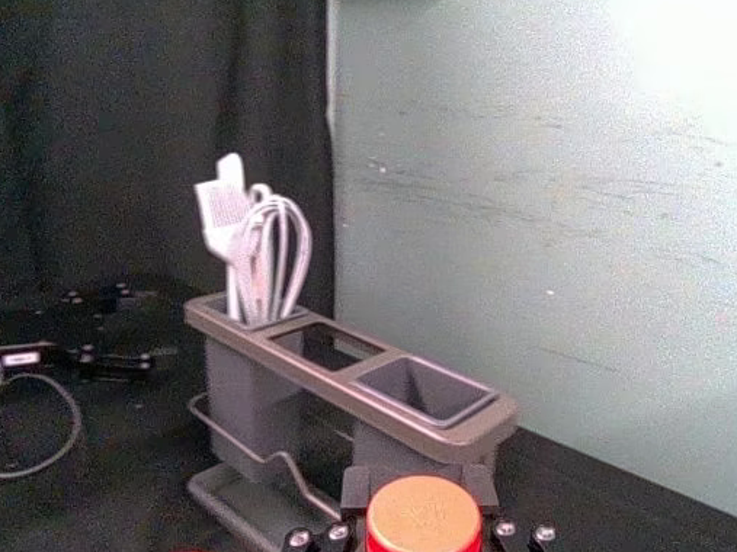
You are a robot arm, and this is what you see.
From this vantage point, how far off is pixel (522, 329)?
Somewhere near 0.874 metres.

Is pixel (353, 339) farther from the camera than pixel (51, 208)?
No.

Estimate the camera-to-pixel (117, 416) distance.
That's 0.542 metres.

